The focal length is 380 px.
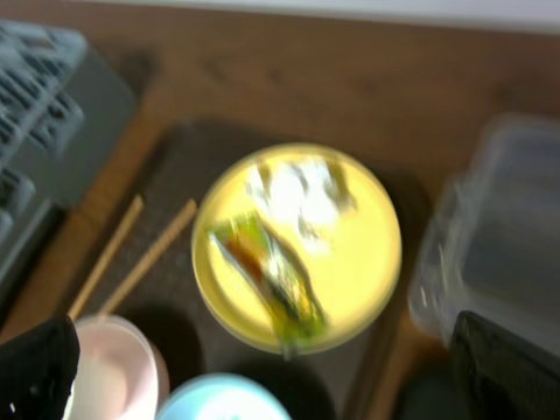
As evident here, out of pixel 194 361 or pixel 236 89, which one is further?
pixel 236 89

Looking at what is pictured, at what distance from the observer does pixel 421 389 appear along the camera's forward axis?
0.957 feet

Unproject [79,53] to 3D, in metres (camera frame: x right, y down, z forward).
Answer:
(-0.212, -0.166, 0.384)

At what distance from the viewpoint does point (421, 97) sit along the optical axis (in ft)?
1.305

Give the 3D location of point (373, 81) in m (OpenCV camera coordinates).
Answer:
(0.101, -0.140, 0.418)

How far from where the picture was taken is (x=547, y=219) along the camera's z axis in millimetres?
321

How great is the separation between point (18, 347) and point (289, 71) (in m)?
0.423

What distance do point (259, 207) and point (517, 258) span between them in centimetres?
22.0

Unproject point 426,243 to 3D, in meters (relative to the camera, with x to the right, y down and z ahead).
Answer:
(0.124, 0.028, 0.331)

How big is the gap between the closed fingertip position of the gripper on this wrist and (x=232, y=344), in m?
0.252

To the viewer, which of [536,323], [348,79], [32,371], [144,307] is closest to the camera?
[32,371]

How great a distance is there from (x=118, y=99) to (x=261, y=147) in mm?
191

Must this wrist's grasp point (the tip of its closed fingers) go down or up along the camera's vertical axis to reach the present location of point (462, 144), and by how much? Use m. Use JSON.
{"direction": "up", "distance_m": 0.097}

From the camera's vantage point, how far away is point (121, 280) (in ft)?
1.228

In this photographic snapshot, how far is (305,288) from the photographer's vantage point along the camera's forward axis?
32.8cm

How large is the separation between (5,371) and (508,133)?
409 mm

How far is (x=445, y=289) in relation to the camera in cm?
31.4

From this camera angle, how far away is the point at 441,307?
310mm

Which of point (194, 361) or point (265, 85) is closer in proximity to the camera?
point (194, 361)

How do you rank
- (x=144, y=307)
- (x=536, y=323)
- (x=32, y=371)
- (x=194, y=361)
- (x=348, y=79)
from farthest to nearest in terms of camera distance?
(x=348, y=79), (x=144, y=307), (x=194, y=361), (x=536, y=323), (x=32, y=371)

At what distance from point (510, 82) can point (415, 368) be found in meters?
0.290

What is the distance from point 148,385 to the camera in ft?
1.065

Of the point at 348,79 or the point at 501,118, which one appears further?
the point at 348,79

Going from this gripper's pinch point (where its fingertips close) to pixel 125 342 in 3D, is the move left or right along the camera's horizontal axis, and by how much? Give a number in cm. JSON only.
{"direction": "left", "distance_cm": 12.8}

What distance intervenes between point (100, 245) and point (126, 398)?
6.20 inches

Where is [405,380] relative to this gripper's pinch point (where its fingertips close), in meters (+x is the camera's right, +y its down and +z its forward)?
(0.102, 0.097, 0.201)

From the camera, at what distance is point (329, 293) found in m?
0.330
